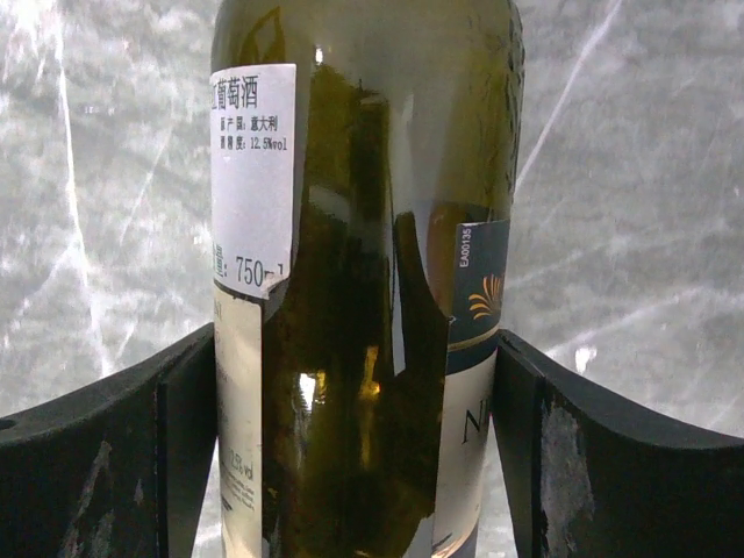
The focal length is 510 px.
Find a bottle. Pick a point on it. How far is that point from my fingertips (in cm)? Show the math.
Where the fingertips would meet: pixel (361, 340), depth ≈ 14.9 cm
Bottle: pixel (366, 90), depth ≈ 9.4 cm
Ahead = object depth - fingertip depth = 9.4 - 14.9 = -5.5 cm
Right of the fingertips ≈ 0.3 cm
Down from the fingertips ≈ -5.4 cm
Total distance = √(ahead² + right² + down²) = √((-5.5)² + 0.3² + (-5.4)²) = 7.7 cm
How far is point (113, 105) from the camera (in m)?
0.159
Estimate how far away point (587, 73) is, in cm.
16.1
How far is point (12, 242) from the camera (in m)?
0.168
